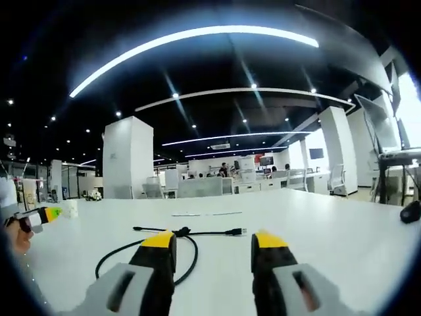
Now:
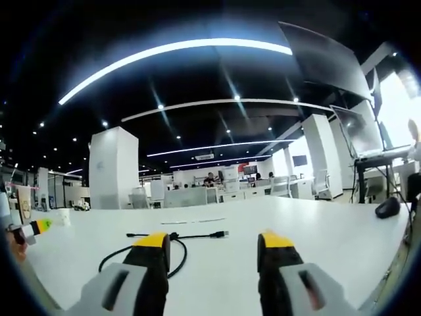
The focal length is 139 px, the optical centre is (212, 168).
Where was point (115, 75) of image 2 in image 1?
[126, 65]
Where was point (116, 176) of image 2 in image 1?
[130, 166]
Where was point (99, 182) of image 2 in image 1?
[112, 172]
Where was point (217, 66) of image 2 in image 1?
[232, 54]
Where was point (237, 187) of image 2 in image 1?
[253, 178]
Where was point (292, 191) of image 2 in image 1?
[308, 185]
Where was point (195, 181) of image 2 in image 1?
[211, 170]
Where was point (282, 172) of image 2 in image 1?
[298, 165]
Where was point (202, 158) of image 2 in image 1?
[218, 148]
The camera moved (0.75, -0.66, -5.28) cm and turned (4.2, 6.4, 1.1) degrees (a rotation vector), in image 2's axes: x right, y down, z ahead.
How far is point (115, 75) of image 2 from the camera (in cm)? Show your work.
Same point in image 1: (126, 65)
Lens distortion: too large to triangulate
Depth by eye ≈ 165.9 cm
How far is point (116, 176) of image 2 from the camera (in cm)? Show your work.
Same point in image 1: (130, 166)
Lens distortion: too large to triangulate
Depth by eye ≈ 252.4 cm
